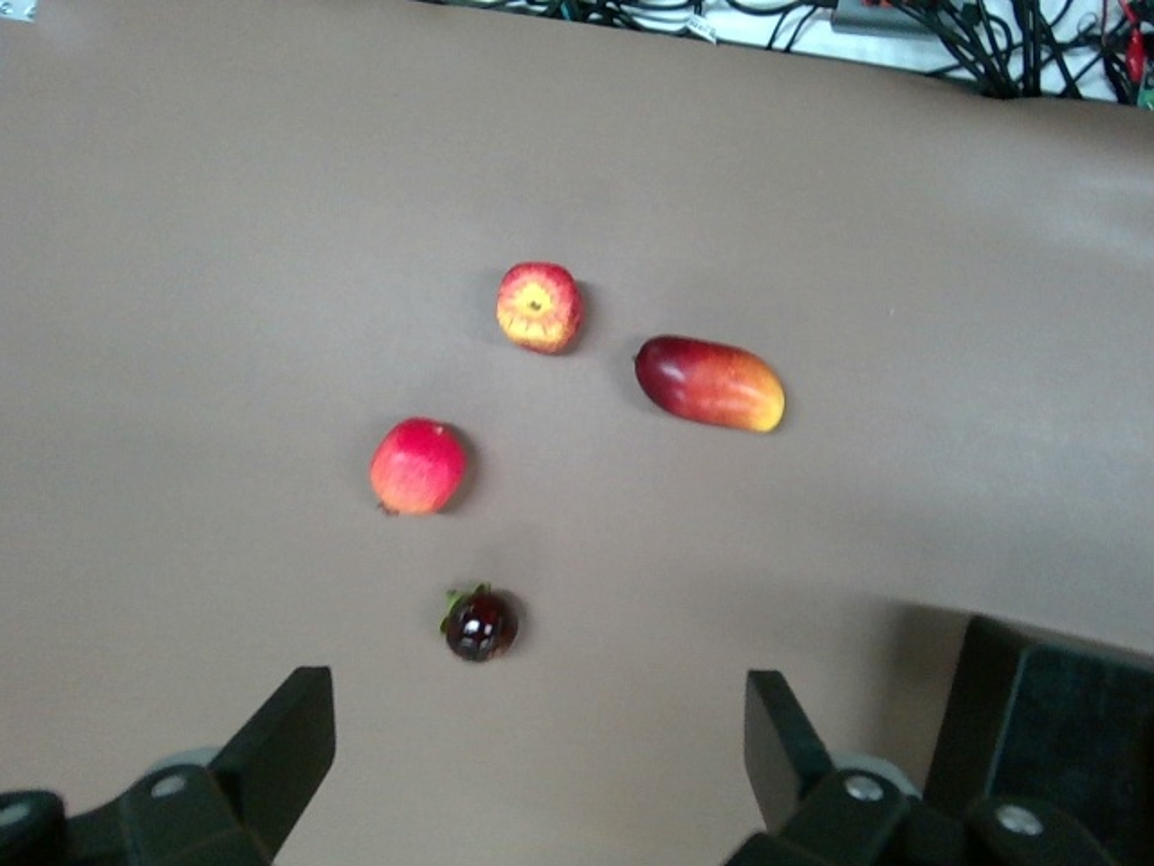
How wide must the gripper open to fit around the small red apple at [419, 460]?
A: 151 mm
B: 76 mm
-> B: 76 mm
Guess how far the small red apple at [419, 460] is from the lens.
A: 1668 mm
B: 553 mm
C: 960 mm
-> B: 553 mm
